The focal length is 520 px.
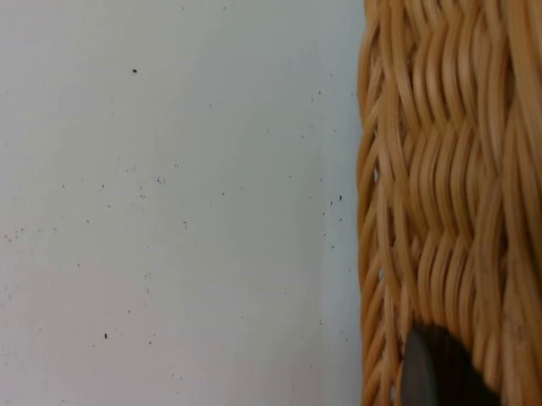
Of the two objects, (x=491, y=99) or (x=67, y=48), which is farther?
(x=67, y=48)

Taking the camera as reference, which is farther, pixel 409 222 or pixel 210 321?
pixel 210 321

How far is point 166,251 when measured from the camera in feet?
0.710

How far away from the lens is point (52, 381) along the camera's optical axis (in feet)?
0.642

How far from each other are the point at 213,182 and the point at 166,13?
7.2 centimetres

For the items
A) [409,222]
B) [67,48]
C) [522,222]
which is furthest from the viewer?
[67,48]

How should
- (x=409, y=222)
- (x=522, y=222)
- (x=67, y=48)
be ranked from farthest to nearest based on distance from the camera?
1. (x=67, y=48)
2. (x=409, y=222)
3. (x=522, y=222)

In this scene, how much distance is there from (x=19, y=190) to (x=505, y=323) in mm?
164

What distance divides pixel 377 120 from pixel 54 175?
0.407 feet

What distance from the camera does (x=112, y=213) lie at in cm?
20.5

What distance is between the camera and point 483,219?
10.0 centimetres

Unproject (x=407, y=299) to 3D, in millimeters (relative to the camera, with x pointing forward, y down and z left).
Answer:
(130, 22, -33)

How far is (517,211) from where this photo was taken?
0.093 m

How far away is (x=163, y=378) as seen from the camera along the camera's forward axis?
221 mm

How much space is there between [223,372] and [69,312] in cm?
7.3

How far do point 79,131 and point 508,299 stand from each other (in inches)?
6.40

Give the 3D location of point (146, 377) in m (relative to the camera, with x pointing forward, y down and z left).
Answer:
(0.217, 0.069, 0.053)

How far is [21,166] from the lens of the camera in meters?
0.188

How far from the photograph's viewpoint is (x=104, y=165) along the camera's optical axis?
0.204 m

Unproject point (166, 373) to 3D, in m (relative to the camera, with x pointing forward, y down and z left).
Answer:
(0.221, 0.068, 0.046)

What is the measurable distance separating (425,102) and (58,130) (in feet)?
0.454

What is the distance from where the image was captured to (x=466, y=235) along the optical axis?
109 millimetres

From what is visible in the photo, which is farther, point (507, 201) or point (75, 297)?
point (75, 297)
